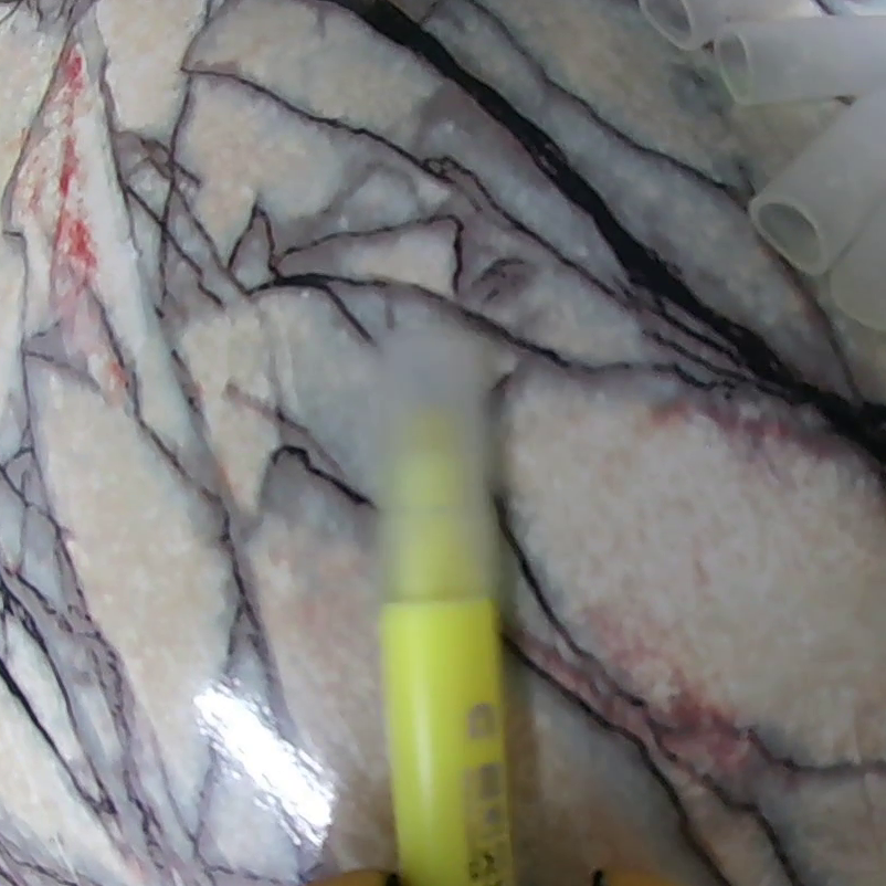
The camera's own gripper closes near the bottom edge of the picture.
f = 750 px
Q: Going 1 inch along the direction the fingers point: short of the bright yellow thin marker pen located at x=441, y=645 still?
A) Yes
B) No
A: B) No
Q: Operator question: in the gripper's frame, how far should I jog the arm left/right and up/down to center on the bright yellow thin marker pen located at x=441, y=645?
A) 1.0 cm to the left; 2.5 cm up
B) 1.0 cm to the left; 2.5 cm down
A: A) 1.0 cm to the left; 2.5 cm up
